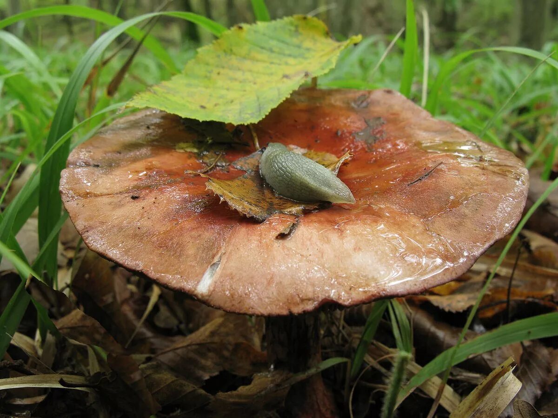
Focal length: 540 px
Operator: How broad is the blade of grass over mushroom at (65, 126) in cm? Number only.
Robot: 0.7
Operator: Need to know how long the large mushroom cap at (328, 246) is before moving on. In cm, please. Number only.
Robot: 11.0
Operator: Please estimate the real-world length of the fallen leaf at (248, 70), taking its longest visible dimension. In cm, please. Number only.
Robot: 7.7
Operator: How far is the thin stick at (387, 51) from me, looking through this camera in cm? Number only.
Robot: 20.6
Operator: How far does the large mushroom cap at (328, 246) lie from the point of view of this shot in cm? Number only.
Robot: 12.0
